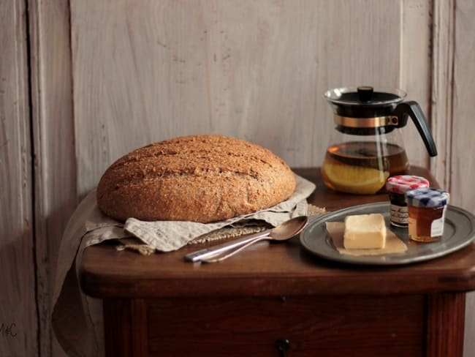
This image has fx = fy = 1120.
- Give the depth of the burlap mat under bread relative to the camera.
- 1057 mm.
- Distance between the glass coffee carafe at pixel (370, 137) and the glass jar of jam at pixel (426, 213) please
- 176 mm.
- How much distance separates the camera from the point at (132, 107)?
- 1270 mm.
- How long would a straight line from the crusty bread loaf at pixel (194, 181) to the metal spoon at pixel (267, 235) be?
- 92 mm.
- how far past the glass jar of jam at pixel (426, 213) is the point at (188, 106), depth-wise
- 265 mm.
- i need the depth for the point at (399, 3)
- 1253 mm.
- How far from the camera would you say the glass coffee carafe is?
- 1168 mm.
